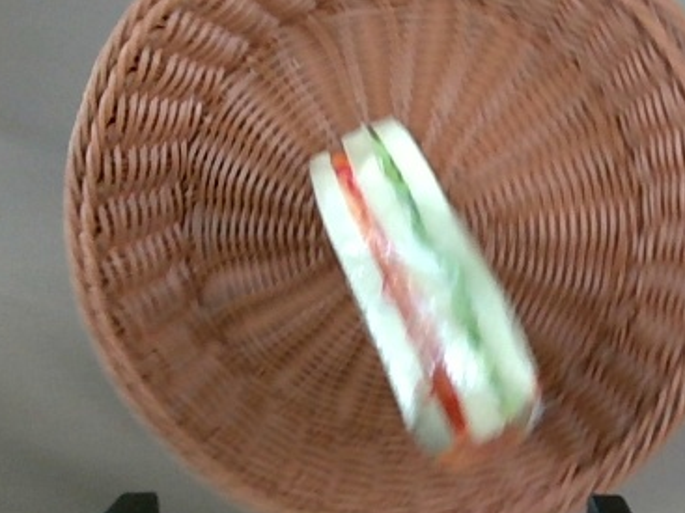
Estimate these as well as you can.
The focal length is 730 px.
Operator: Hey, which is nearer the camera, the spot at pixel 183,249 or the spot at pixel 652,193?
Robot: spot at pixel 652,193
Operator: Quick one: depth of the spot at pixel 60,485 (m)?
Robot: 0.422
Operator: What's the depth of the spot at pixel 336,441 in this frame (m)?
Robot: 0.371
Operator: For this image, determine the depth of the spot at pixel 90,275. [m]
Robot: 0.332
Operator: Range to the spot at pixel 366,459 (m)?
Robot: 0.366
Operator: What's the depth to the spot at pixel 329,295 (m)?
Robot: 0.358
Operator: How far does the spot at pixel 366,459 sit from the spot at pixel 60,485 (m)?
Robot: 0.180
